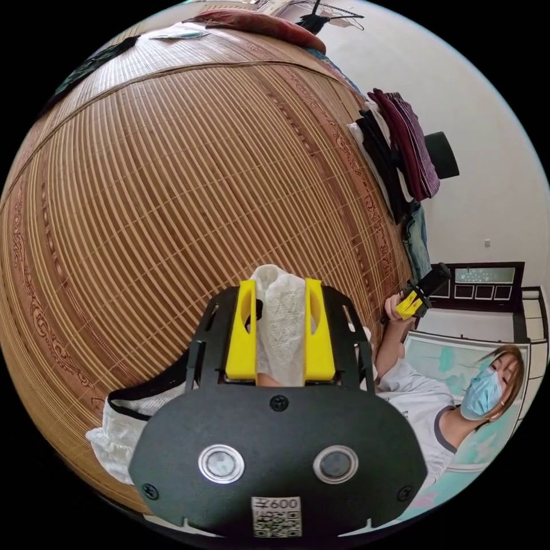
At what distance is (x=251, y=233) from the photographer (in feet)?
0.77

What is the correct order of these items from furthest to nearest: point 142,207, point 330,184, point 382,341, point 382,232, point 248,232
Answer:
point 382,341
point 382,232
point 330,184
point 248,232
point 142,207

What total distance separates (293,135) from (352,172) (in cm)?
17.2

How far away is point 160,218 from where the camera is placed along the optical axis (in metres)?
0.17

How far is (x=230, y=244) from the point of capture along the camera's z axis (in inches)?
8.56

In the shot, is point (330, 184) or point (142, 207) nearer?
point (142, 207)

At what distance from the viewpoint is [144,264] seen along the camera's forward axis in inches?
6.22

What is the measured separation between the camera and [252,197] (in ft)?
0.75

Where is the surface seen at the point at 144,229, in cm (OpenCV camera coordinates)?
(-16.6, -6.3, 15.5)

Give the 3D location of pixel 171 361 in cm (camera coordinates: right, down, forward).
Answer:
(-14.8, 11.3, 17.8)

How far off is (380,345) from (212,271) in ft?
2.07

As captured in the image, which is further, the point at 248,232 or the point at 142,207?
the point at 248,232

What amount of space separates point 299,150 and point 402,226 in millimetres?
521

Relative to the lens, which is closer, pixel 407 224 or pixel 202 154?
pixel 202 154

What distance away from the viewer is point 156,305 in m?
0.17

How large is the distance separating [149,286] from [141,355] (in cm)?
9.5

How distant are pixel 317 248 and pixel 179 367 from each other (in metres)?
0.30

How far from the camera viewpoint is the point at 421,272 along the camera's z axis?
0.55m

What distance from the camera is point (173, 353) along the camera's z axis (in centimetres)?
18.0

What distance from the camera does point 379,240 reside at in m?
0.39

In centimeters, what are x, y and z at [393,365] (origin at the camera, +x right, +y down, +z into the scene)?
(50.9, 37.1, 53.8)

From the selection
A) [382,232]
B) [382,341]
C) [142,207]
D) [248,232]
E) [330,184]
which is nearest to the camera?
[142,207]

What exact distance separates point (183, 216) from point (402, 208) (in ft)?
1.91
